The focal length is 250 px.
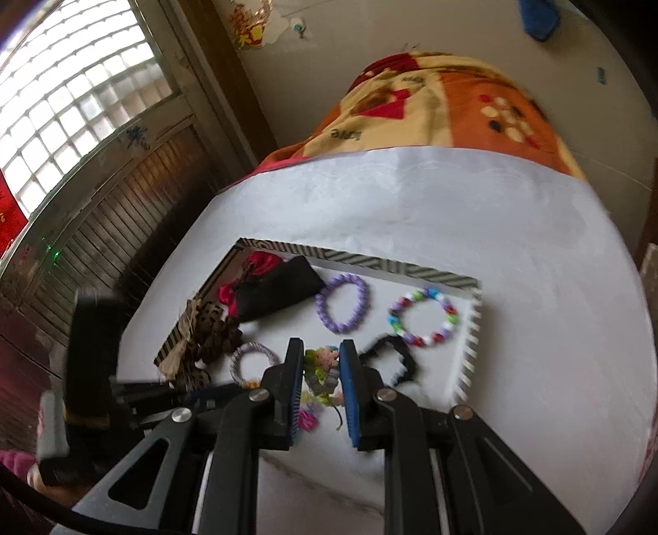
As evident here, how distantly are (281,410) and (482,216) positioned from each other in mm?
325

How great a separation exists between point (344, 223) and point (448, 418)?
308 mm

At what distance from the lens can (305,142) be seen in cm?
48.1

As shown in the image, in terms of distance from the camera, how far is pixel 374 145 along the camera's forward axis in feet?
1.181

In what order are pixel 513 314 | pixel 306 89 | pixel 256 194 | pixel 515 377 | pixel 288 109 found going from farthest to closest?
pixel 288 109 → pixel 306 89 → pixel 256 194 → pixel 513 314 → pixel 515 377

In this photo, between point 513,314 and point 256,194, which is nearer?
point 513,314

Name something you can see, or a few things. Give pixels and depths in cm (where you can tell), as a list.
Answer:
- purple bead bracelet [344, 303]
- bright orange blanket [452, 107]: 33.6 cm
- black scrunchie [391, 358]: 23.1 cm

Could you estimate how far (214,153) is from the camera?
61.9 centimetres

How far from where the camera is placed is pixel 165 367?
0.792 ft

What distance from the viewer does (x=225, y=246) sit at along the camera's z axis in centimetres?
42.8

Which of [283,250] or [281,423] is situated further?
[283,250]

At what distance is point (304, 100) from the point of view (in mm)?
604

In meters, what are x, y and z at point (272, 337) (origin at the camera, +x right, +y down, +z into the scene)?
(-0.053, 0.066, 0.285)

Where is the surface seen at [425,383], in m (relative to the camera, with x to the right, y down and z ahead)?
(0.100, 0.095, 0.206)

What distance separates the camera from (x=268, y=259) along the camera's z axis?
1.147 feet

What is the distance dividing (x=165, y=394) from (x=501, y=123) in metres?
0.574

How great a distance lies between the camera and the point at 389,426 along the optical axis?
69 mm

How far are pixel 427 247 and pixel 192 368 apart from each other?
12.63 inches
